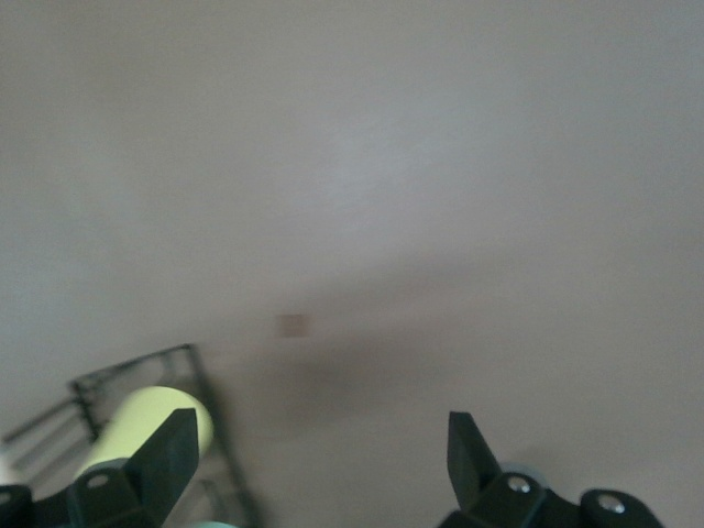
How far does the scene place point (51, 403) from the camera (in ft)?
1.44

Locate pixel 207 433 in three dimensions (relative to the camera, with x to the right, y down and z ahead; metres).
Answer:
(-0.120, 0.136, 0.343)

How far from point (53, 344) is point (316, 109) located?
358mm

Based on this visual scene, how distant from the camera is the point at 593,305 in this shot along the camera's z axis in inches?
16.11

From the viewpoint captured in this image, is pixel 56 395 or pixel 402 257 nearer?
pixel 402 257

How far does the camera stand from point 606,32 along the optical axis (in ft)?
1.26

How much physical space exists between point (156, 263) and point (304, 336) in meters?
0.16

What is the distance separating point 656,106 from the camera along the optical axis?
388mm

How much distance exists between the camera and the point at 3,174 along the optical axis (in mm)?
417

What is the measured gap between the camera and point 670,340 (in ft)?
1.34

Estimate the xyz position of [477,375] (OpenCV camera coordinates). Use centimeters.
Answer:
(12.2, 10.9, 42.1)

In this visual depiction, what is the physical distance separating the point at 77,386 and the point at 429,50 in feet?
1.59

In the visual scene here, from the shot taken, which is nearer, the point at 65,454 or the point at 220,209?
the point at 220,209

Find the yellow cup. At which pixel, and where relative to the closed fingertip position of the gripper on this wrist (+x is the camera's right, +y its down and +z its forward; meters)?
(138, 422), offset (-0.143, 0.052, 0.136)

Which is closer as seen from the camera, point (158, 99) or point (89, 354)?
point (158, 99)

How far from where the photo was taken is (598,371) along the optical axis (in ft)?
1.36

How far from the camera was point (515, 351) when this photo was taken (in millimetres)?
417

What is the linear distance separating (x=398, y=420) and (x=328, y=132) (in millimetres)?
292
